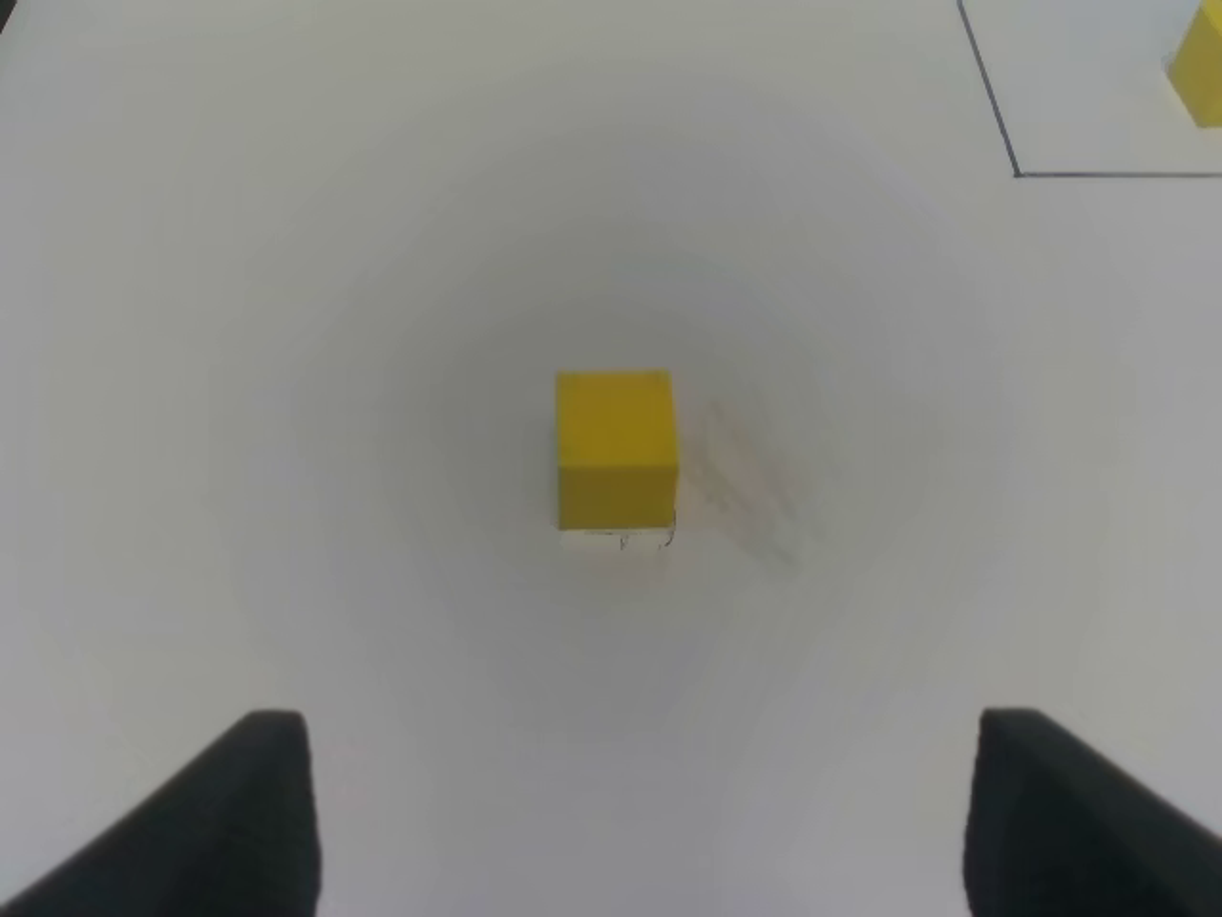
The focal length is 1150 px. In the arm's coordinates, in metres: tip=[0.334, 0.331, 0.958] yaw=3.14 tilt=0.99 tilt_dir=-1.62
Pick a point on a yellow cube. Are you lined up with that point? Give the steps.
Yellow cube: at (615, 446)
Where the gripper would land if it went straight down: below the picture
Gap right in the picture ≈ 0.009 m
Gap up in the picture ≈ 0.165 m
Picture right, in the arm's axes = (cos(yaw), sin(yaw)) = (cos(3.14), sin(3.14)) = (-1.000, 0.002)
Picture up, in the arm's axes = (-sin(yaw), cos(yaw)) = (-0.002, -1.000)
Move = gap right × picture right + gap up × picture up = 0.009 × (-1.000, 0.002) + 0.165 × (-0.002, -1.000) = (-0.009, -0.165) m
Target = tip + move = (0.334, 0.331) + (-0.009, -0.165) = (0.325, 0.166) m
Length of the move = √((-0.009)² + (-0.165)²) = 0.165 m
Lined up (within 0.02 m)? 0.165 ≥ 0.02, so no
